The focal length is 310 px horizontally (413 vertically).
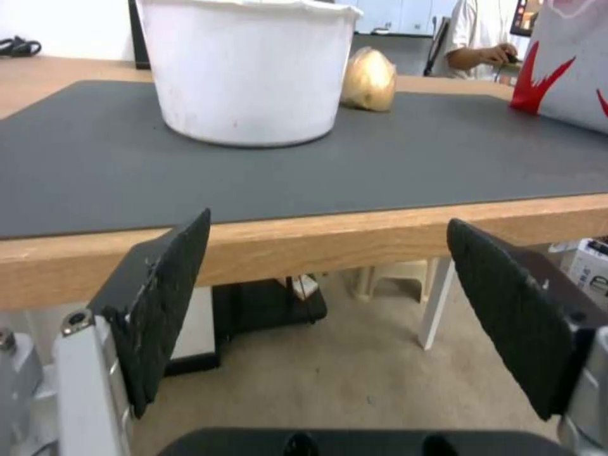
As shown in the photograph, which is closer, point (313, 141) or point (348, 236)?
point (348, 236)

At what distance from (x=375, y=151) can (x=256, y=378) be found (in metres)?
0.918

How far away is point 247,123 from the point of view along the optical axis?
27.8 cm

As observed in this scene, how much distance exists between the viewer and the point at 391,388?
1.090m

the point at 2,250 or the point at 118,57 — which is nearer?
the point at 2,250

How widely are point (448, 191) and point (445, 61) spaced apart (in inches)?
84.12

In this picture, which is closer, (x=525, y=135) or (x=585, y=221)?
(x=585, y=221)

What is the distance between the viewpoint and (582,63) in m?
0.439

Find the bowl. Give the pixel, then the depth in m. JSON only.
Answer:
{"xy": [247, 70], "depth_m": 0.256}

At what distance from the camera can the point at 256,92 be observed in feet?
0.871

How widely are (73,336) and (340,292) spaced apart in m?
1.420

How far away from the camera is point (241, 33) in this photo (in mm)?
241

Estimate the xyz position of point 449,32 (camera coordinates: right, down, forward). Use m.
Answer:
(0.955, -0.972, 2.000)

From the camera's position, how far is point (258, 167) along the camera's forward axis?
0.263m

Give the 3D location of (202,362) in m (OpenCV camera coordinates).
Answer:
(-0.356, 0.350, 1.080)

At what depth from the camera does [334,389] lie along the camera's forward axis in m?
1.070

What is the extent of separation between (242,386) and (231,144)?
35.76 inches

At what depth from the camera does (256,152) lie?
287 millimetres
